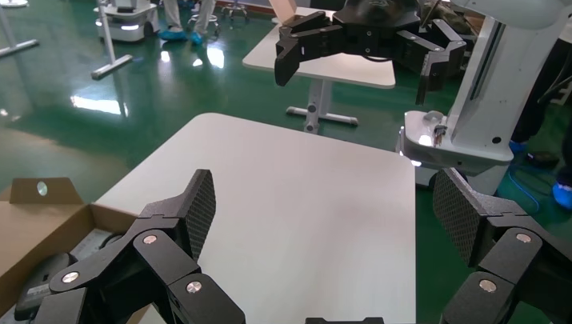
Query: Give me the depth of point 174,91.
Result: Somewhere near 3.021 m.
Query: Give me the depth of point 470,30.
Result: Somewhere near 3.318 m.
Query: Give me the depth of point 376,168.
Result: Somewhere near 0.827 m.
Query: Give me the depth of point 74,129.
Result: Somewhere near 2.444 m.
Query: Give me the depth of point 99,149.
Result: Somewhere near 2.257 m.
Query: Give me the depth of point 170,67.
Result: Somewhere near 3.486 m.
